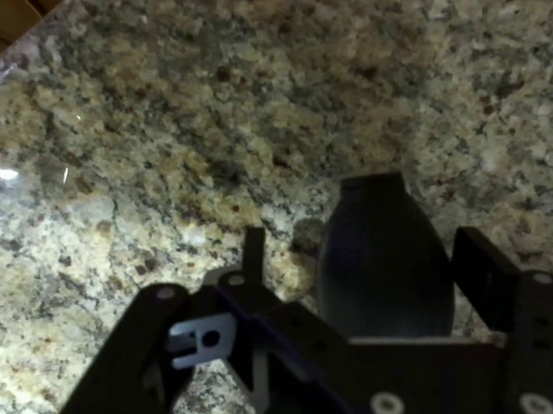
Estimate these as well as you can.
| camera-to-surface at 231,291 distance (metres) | 0.115 |
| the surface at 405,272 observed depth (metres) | 0.141 |
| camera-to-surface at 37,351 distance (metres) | 0.195 |
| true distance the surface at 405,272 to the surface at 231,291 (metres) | 0.061 |
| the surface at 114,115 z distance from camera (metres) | 0.187 |
